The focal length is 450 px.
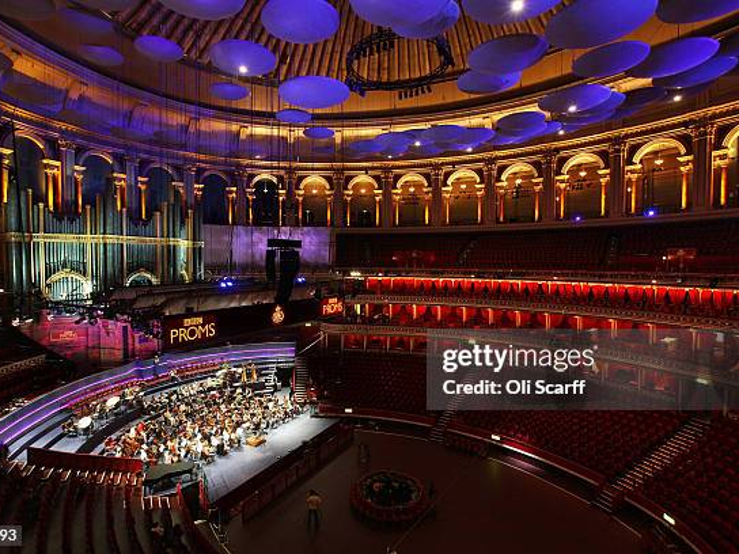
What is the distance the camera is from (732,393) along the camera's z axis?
20.0m

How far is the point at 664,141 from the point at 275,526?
1156 inches

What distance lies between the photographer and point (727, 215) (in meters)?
24.7

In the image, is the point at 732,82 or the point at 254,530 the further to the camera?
the point at 732,82

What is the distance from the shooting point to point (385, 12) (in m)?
9.07

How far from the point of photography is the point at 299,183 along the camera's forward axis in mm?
36736

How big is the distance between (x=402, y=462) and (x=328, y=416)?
6626 millimetres

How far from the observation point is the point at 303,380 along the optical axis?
29.4m

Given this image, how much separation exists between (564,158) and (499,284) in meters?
9.79

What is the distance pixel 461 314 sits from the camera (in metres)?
33.1

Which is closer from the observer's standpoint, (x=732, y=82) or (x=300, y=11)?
(x=300, y=11)

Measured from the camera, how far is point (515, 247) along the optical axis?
32852 millimetres

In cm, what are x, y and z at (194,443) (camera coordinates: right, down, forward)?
(-780, 743, 1980)

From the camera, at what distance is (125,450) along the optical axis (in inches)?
702

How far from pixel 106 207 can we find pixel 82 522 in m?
17.1

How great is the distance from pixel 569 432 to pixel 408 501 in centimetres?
957

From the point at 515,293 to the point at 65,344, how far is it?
26673 mm

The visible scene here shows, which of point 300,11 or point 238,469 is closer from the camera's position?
point 300,11

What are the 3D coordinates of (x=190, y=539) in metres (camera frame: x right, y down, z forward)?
(-4.97, 7.30, 12.31)

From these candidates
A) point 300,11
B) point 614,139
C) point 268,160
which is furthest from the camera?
point 268,160

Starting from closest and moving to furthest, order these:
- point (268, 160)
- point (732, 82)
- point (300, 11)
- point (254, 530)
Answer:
point (300, 11) < point (254, 530) < point (732, 82) < point (268, 160)

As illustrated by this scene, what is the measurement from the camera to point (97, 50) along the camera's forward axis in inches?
489

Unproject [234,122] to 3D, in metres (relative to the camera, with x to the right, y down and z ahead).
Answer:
(-9.35, -10.65, 30.73)
